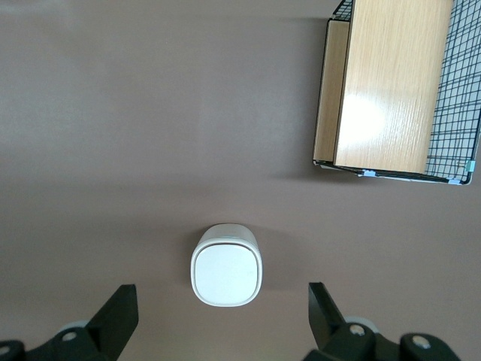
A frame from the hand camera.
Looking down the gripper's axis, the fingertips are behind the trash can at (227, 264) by thirty-six centimetres.
